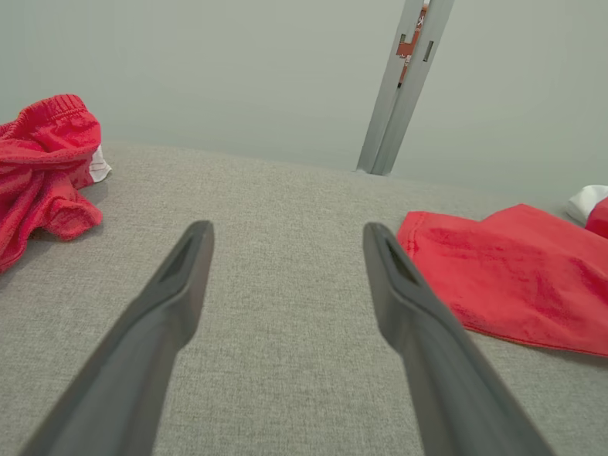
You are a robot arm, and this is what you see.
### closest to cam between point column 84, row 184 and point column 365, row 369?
Point column 365, row 369.

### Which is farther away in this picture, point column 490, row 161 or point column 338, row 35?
Point column 490, row 161.

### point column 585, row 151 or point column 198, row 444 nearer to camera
Point column 198, row 444.

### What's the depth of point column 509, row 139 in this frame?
77.3 cm.

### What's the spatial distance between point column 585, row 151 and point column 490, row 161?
19.5 cm.

